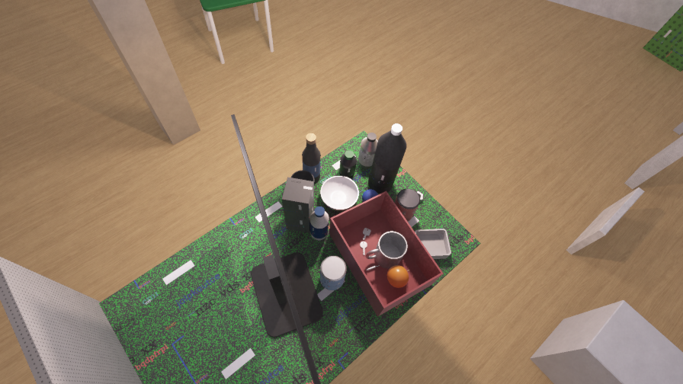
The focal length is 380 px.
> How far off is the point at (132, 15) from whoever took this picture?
1.70 m
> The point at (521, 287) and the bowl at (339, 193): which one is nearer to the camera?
the bowl at (339, 193)
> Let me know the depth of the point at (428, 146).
2.56 m
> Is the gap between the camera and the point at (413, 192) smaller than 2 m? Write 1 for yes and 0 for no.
1
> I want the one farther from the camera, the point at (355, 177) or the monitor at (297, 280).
the point at (355, 177)
